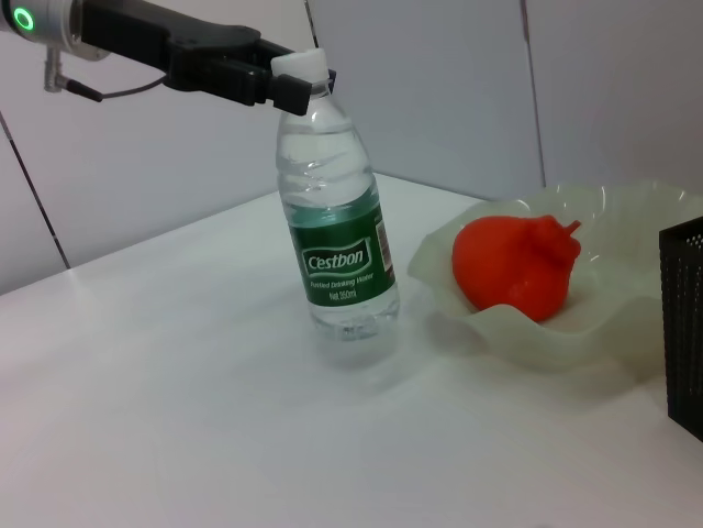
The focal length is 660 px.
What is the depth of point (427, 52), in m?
0.701
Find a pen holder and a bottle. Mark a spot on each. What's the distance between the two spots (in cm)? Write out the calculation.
Pen holder: pixel (682, 241), depth ~ 31.0 cm
Bottle: pixel (327, 189), depth ~ 42.6 cm
Offset across the image ~ 17.3 cm
Depth offset = 42.6 - 31.0 = 11.6 cm
Total distance = sqrt(offset across the image**2 + depth offset**2) = sqrt(17.3**2 + 11.6**2) = 20.8 cm
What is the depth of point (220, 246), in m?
0.776
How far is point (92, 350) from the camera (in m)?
0.598
